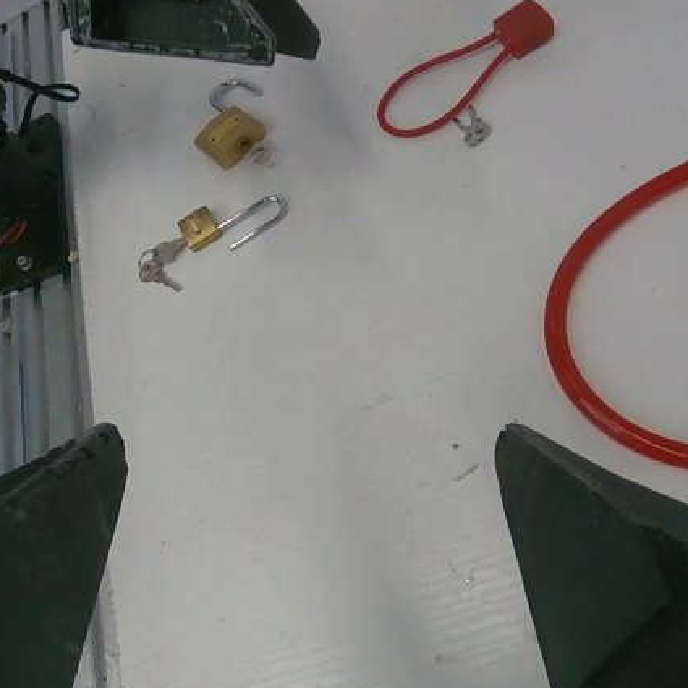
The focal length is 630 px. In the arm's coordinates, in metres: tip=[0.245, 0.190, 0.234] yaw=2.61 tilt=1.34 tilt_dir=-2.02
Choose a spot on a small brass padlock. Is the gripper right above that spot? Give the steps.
Small brass padlock: at (235, 136)
Spot straight below the gripper: (446, 566)
Gap right in the image ≈ -0.137 m
Gap up in the image ≈ 0.331 m
Image right, in the arm's axes = (cos(yaw), sin(yaw)) = (cos(2.61), sin(2.61)) = (-0.862, 0.507)
Image up, in the arm's axes = (-sin(yaw), cos(yaw)) = (-0.507, -0.862)
Move = gap right × image right + gap up × image up = -0.137 × (-0.862, 0.507) + 0.331 × (-0.507, -0.862) = (-0.050, -0.355) m
Goal = tip + move = (0.245, 0.190) + (-0.050, -0.355) = (0.195, -0.165) m
Distance to move = √((-0.050)² + (-0.355)²) = 0.359 m
Lined up (within 0.02 m)? 0.359 ≥ 0.02, so no
